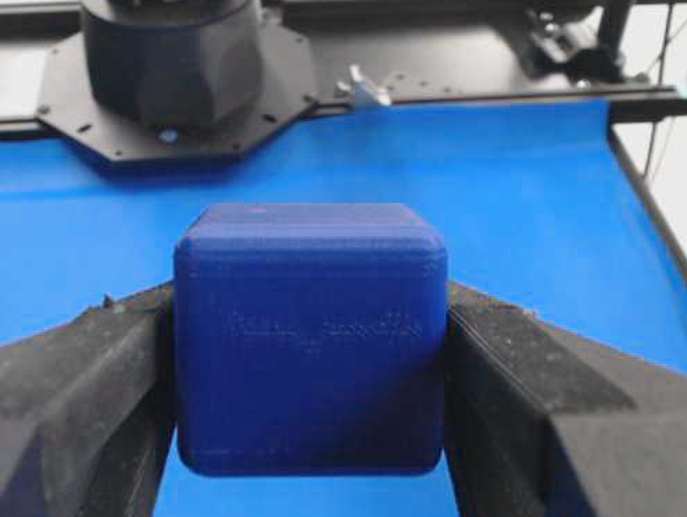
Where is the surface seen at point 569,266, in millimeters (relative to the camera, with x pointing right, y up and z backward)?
(139, -5, -550)

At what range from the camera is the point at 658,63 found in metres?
0.723

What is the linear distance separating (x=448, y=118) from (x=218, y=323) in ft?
1.663

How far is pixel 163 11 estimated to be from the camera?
55.8 cm

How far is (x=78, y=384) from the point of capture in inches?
4.27

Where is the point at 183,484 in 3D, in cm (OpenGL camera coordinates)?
(-7.8, -11.0, -42.8)

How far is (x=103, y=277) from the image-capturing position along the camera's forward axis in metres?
0.523

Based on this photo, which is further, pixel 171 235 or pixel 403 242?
pixel 171 235

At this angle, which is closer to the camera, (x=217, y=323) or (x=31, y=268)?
(x=217, y=323)

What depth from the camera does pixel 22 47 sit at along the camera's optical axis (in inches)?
27.65

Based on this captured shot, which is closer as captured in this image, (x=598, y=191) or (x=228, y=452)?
(x=228, y=452)

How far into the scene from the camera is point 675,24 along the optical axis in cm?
77.2

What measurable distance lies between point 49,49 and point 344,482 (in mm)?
455

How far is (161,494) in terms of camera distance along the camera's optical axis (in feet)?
1.386

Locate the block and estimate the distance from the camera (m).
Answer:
(311, 341), 0.137 m

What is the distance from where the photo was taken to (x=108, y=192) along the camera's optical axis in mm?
575

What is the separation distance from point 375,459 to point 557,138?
0.529m

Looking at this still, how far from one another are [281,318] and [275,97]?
500 mm
